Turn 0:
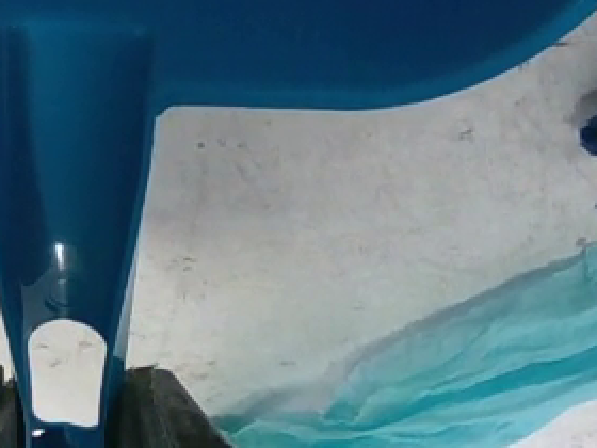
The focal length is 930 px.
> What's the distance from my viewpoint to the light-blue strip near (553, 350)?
8.2 in
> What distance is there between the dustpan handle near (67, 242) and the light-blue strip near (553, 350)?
4.9 in
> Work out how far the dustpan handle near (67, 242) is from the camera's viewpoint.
4.6 in
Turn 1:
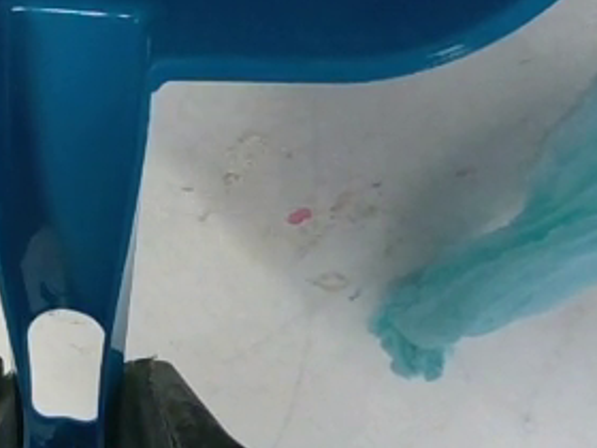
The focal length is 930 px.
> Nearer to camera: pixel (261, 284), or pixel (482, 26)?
pixel (482, 26)
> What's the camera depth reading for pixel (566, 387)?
9.7 in
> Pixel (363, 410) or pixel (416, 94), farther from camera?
pixel (363, 410)
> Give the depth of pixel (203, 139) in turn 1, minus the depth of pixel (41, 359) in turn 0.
3.1 in
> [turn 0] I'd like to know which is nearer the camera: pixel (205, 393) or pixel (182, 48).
pixel (182, 48)
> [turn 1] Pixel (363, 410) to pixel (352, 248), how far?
2.1 in
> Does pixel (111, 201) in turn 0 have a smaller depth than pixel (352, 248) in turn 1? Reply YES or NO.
YES
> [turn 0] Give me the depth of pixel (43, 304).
4.7 in
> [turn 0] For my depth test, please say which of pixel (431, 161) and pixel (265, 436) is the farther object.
pixel (265, 436)
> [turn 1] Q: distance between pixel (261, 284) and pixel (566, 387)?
3.2 in
